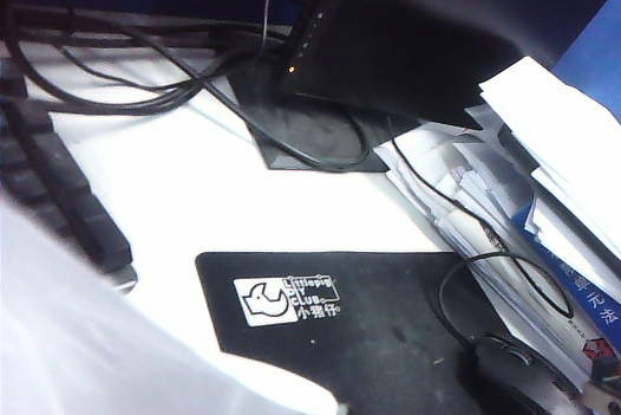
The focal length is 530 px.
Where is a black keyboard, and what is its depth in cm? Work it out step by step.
Position in the image: (40, 173)
Endpoints: (19, 202), (77, 165)
Size in pixels = sqrt((77 - 19)^2 + (202 - 165)^2) = 69 px
Real size: about 3.1 cm
Depth = focal length * real size / size in pixels = 530 * 3.1 / 69 = 23.8 cm
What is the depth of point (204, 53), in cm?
48.6
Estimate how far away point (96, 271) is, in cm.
24.0
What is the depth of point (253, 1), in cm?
56.5
